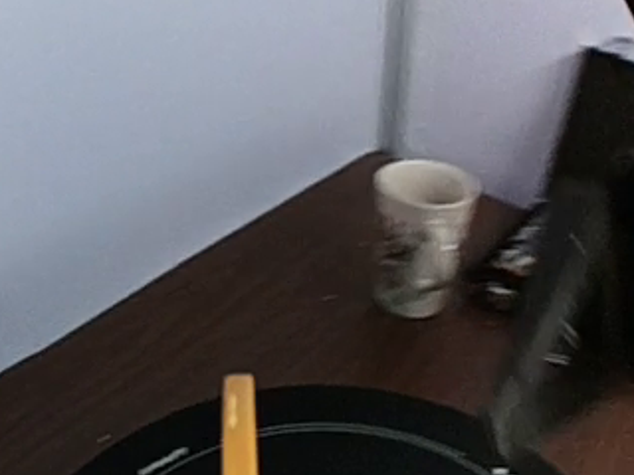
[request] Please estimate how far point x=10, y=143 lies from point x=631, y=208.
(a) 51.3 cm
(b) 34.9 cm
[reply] (a) 51.3 cm
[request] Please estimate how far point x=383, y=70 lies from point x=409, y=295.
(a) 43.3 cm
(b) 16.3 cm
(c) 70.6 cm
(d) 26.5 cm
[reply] (a) 43.3 cm
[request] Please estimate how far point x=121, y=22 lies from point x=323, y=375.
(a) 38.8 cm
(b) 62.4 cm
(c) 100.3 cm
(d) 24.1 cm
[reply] (a) 38.8 cm
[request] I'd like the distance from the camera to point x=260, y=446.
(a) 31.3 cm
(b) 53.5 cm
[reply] (b) 53.5 cm
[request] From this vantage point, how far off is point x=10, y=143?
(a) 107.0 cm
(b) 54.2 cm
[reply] (b) 54.2 cm
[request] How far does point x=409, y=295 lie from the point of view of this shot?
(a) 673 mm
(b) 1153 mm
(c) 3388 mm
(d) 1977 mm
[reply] (a) 673 mm
